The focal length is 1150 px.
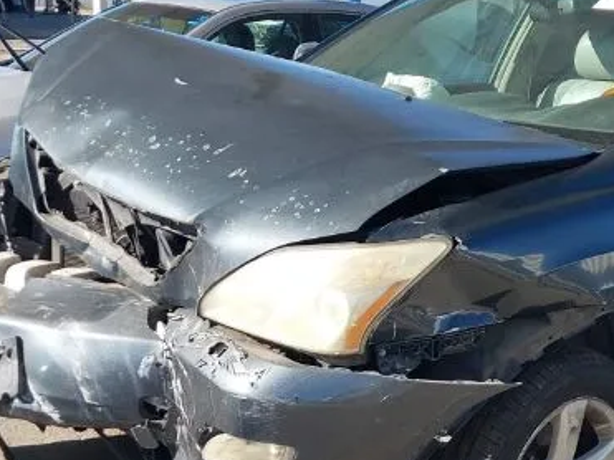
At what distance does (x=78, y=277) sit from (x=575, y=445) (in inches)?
57.5

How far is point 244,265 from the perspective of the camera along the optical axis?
8.87 ft

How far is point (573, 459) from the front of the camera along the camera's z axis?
9.77 feet

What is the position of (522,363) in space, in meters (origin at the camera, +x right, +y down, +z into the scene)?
(0.52, 0.32, 2.72)

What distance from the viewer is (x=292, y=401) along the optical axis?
2.54 m

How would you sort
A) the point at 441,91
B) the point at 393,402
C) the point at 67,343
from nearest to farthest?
the point at 393,402
the point at 67,343
the point at 441,91

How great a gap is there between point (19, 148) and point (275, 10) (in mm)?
3670

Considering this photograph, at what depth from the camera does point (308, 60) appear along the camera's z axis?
444cm

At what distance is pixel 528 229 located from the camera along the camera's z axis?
277cm

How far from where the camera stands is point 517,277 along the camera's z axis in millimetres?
2709

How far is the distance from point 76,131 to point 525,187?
1320 mm

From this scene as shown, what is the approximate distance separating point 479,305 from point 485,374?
6.4 inches

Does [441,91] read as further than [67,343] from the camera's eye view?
Yes

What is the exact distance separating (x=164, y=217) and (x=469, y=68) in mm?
1453

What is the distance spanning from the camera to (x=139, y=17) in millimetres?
7477

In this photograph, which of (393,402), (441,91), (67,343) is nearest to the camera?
(393,402)

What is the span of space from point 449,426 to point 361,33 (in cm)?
227

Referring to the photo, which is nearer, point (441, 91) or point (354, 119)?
point (354, 119)

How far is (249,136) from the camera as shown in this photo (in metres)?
3.03

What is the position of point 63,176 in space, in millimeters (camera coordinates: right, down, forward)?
(-709, -153, 3535)

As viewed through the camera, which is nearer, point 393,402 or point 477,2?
point 393,402

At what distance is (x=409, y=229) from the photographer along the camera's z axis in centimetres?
266

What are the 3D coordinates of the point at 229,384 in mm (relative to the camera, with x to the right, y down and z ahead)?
(-173, 347, 2598)
